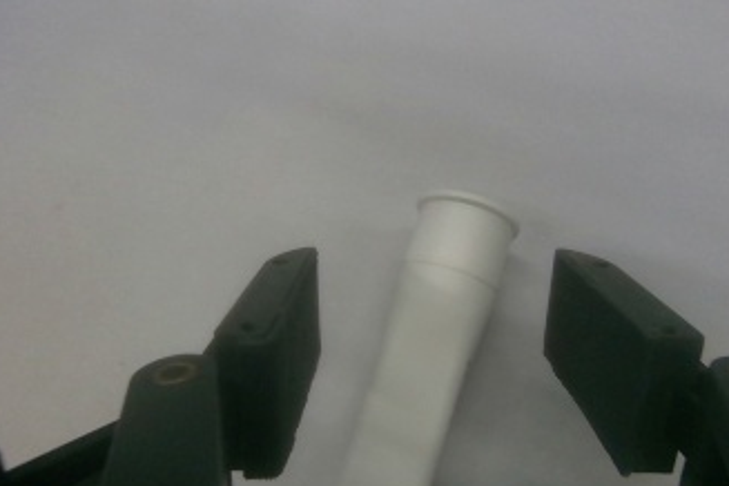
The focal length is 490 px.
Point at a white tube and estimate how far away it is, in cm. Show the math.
Position in the image: (467, 230)
Endpoints: (384, 349), (462, 371)
Size in pixels = sqrt((462 - 384)^2 + (371 - 349)^2) = 81 px
Actual size: about 1.8 cm
Depth = focal length * actual size / size in pixels = 490 * 1.8 / 81 = 10.9 cm
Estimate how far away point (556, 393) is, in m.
0.121
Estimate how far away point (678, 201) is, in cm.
13.5
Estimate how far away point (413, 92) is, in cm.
15.7
